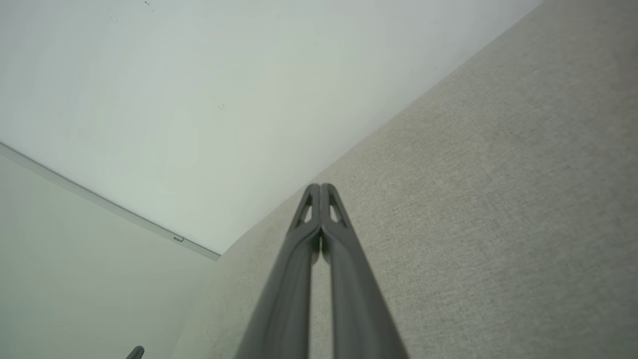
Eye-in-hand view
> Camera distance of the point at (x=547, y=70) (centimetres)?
~23.2 centimetres
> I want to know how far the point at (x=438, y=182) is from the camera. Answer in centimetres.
~24.9 centimetres
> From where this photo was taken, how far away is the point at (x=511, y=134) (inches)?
~8.6 inches
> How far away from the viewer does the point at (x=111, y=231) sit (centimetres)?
~92.9 centimetres
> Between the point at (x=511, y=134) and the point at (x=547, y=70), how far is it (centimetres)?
~8.4 centimetres
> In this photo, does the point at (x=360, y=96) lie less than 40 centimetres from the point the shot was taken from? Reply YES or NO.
NO
